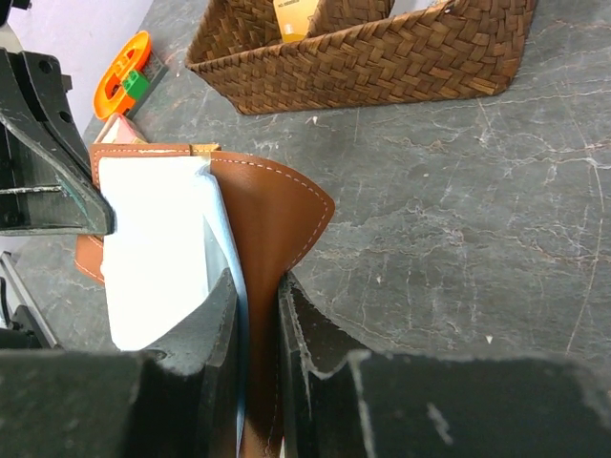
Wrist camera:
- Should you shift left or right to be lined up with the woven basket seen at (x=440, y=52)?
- right
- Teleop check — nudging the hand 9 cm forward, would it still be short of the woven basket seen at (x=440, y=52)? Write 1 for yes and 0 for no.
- 1
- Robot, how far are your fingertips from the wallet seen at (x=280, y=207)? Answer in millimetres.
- 33 mm
